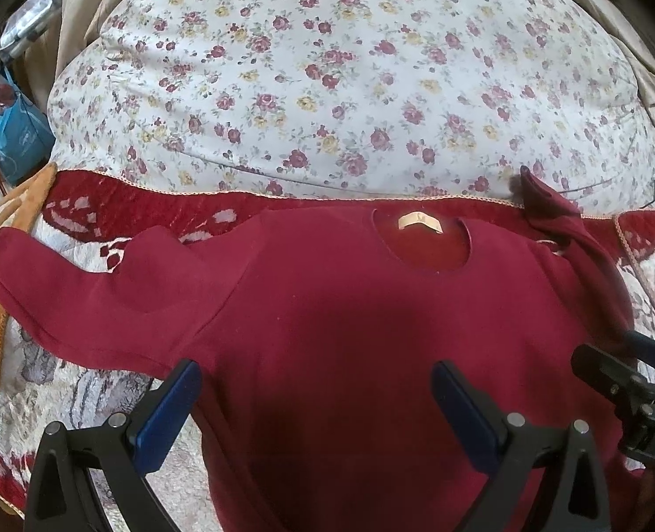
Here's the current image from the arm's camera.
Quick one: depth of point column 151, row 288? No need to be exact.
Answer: Looks like 17 cm.
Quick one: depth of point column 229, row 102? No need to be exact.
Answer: Looks like 32 cm.
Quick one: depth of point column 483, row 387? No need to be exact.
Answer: Looks like 14 cm.
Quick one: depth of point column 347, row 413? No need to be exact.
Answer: Looks like 13 cm.
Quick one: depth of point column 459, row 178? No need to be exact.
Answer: Looks like 33 cm.
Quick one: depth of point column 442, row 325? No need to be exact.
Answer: Looks like 18 cm.
